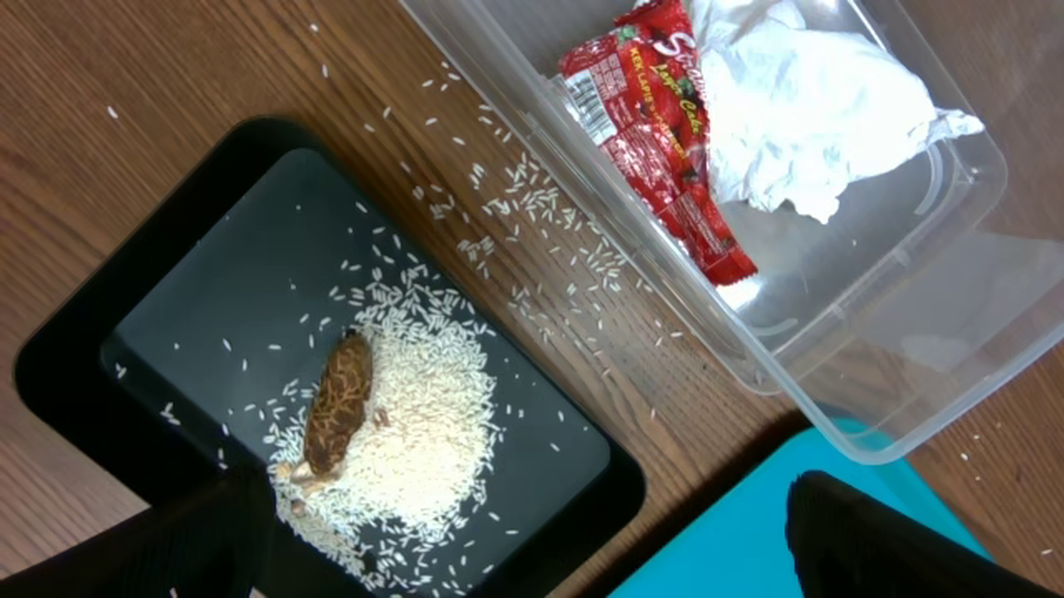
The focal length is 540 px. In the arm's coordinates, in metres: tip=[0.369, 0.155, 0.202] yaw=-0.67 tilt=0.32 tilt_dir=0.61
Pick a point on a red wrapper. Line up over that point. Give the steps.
Red wrapper: at (634, 75)
Spot straight below the gripper: (498, 306)
Gap right in the picture ≈ 0.061 m
Gap up in the picture ≈ 0.113 m
Picture right, in the arm's axes = (cos(yaw), sin(yaw)) = (cos(-0.67), sin(-0.67)) = (0.784, -0.621)
Picture up, in the arm's axes = (-sin(yaw), cos(yaw)) = (0.621, 0.784)
Move = gap right · picture right + gap up · picture up = 0.061 · (0.784, -0.621) + 0.113 · (0.621, 0.784) = (0.118, 0.051) m
Goal = tip + move = (0.369, 0.155) + (0.118, 0.051) = (0.487, 0.206) m
Distance to move = √(0.118² + 0.051²) = 0.129 m
Lined up before the move (within 0.02 m)? 0.129 ≥ 0.02, so no
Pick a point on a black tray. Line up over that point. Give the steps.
Black tray: at (571, 492)
Spot straight below the gripper: (498, 306)
Gap right in the picture ≈ 0.042 m
Gap up in the picture ≈ -0.112 m
Picture right, in the arm's axes = (cos(yaw), sin(yaw)) = (cos(-0.67), sin(-0.67)) = (0.784, -0.621)
Picture up, in the arm's axes = (-sin(yaw), cos(yaw)) = (0.621, 0.784)
Move = gap right · picture right + gap up · picture up = 0.042 · (0.784, -0.621) + (-0.112) · (0.621, 0.784) = (-0.037, -0.114) m
Goal = tip + move = (0.369, 0.155) + (-0.037, -0.114) = (0.332, 0.041) m
Distance to move = √((-0.037)² + (-0.114)²) = 0.120 m
Lined up before the move (within 0.02 m)? 0.120 ≥ 0.02, so no
